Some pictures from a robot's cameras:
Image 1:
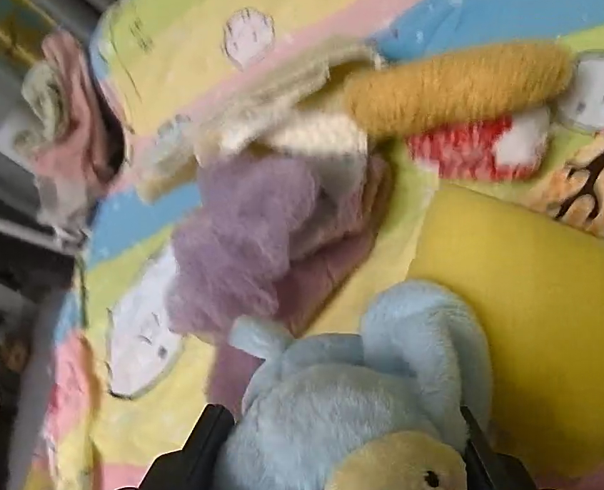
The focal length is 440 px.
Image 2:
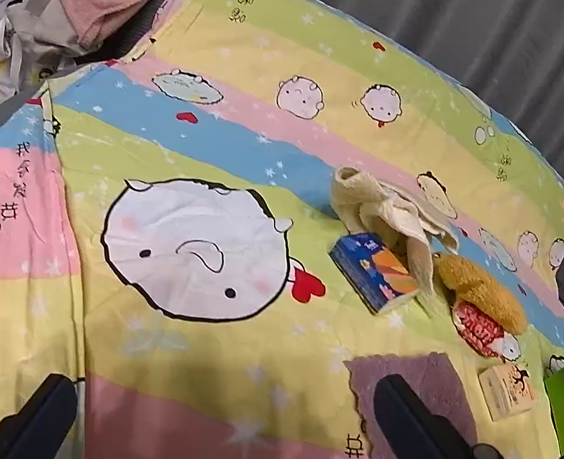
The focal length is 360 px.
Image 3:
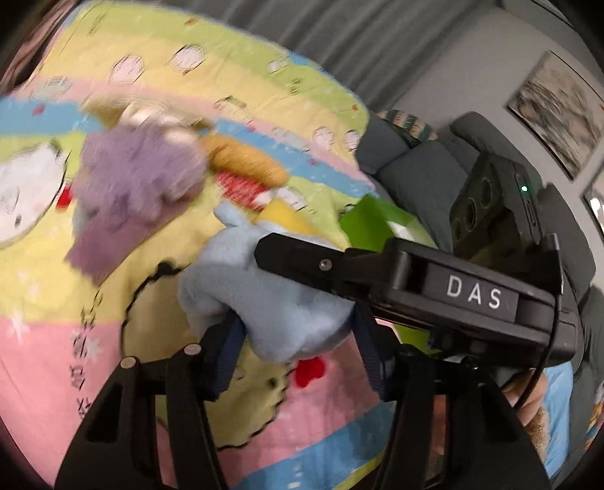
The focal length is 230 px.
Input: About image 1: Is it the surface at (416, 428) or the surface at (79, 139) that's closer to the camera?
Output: The surface at (416, 428).
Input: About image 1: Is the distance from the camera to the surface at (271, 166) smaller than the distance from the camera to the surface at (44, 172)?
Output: Yes.
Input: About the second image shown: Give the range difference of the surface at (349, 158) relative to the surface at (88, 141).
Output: 22.6 centimetres.
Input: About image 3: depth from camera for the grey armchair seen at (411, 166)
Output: 83.1 centimetres.
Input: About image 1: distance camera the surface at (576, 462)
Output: 10.4 centimetres.
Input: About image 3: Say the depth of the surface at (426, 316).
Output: 6.1 centimetres.
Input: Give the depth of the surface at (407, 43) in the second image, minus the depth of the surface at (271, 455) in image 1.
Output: 80.2 centimetres.
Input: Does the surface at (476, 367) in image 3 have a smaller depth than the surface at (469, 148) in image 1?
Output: Yes.
